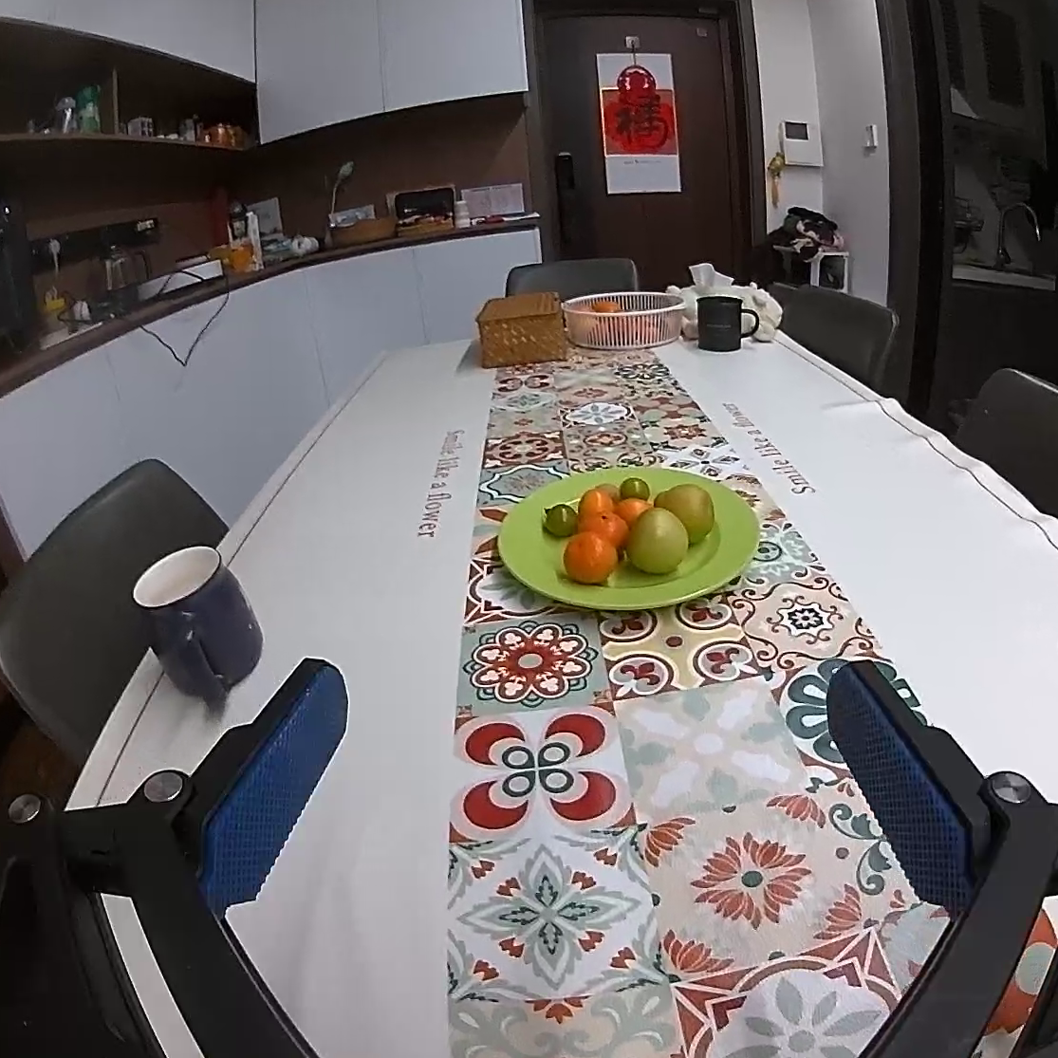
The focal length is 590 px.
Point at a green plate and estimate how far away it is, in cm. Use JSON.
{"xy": [532, 554], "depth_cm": 47.2}
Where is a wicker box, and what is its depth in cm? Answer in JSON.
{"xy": [516, 326], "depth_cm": 101.6}
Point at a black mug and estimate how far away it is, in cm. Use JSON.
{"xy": [205, 635], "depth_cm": 33.5}
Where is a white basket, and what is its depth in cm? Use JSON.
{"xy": [648, 318], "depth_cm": 105.3}
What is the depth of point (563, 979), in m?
0.19
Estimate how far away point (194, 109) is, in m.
1.44
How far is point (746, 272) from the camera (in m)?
2.38
